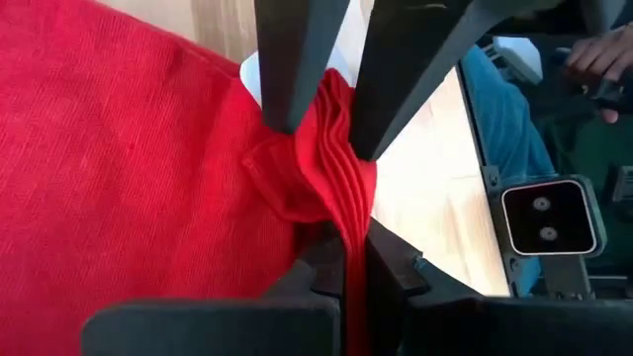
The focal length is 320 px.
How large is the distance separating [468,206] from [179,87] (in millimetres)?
174

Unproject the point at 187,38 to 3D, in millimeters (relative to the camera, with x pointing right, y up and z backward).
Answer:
(-44, 49, -107)

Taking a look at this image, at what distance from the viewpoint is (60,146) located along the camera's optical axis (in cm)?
8.0

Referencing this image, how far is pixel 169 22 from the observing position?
10.5 centimetres

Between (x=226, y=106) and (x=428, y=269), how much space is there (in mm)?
80

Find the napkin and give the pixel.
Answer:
[348, 259]

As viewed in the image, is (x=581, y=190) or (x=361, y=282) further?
(x=581, y=190)

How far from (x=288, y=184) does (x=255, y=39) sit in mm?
62

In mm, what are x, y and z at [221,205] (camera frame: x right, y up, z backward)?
(-30, -7, -100)

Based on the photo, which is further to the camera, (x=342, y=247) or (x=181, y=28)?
(x=181, y=28)

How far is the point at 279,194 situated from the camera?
105mm

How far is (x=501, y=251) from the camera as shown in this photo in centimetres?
21.3

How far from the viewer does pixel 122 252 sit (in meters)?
0.08

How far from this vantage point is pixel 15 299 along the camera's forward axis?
0.07 meters

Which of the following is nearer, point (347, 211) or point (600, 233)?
point (347, 211)

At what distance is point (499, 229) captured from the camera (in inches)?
8.39

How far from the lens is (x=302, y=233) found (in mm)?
109

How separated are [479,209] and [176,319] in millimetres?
208
